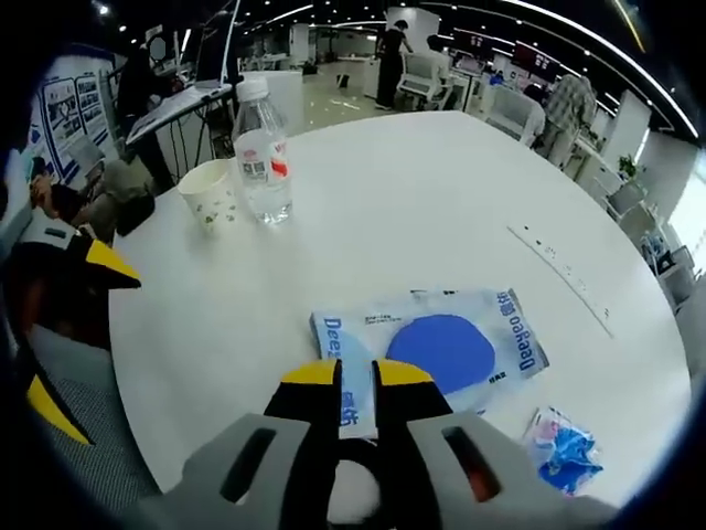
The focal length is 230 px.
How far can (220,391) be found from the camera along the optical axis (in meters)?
0.152

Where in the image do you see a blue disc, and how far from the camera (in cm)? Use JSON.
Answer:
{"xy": [441, 348], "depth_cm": 17.7}

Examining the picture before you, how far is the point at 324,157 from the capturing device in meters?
0.382

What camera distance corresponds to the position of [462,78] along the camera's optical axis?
217.3 centimetres

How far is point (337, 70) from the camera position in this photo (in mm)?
3760

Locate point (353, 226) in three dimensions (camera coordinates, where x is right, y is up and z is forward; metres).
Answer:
(-0.004, 0.041, 0.277)

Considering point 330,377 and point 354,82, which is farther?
point 354,82

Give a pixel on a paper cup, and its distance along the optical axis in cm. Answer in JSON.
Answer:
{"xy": [210, 197], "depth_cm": 20.9}

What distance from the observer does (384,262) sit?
247 mm

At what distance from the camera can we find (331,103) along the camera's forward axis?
10.142 feet

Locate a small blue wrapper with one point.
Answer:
(563, 447)

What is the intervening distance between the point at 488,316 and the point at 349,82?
16.769ft

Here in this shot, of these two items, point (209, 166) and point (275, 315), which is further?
point (209, 166)

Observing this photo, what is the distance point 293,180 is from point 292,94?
5.252ft

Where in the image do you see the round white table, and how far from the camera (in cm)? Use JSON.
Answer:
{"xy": [419, 210], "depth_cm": 30.6}

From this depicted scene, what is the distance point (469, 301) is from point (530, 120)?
2204 mm

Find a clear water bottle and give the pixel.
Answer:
[263, 155]

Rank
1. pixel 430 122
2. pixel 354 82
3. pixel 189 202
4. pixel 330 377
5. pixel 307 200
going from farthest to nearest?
pixel 354 82
pixel 430 122
pixel 307 200
pixel 189 202
pixel 330 377

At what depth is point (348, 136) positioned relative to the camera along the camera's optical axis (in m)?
0.449

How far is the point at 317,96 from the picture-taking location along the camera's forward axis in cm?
338.0

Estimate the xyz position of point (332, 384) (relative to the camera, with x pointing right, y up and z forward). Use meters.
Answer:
(-0.010, -0.049, 0.084)

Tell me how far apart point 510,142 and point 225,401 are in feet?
3.004
